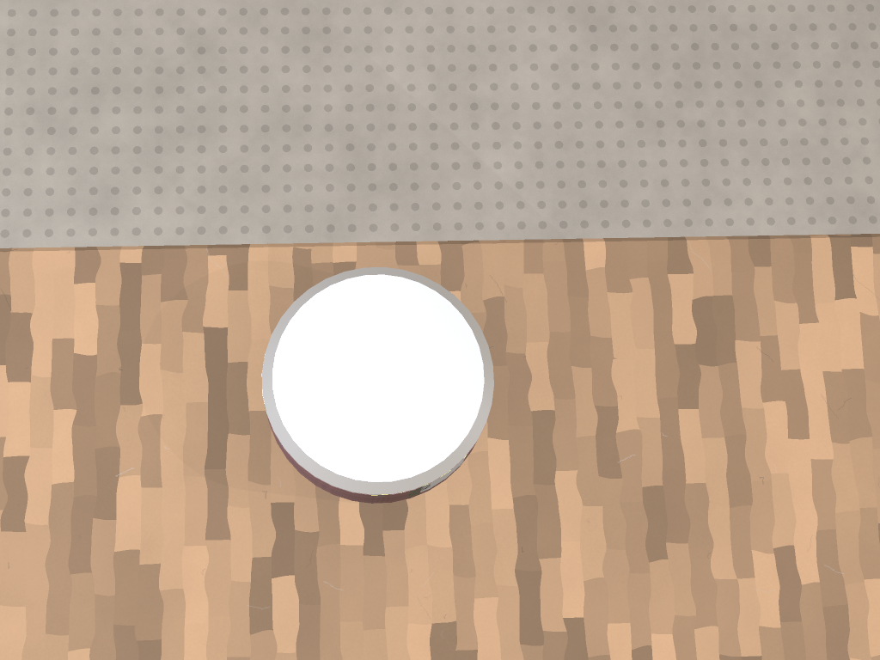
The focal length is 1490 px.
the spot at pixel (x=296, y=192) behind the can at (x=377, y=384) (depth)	36 in
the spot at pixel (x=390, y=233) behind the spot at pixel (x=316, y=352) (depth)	36 in
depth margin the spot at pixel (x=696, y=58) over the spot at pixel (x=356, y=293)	38 in
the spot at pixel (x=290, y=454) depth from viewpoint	21 in
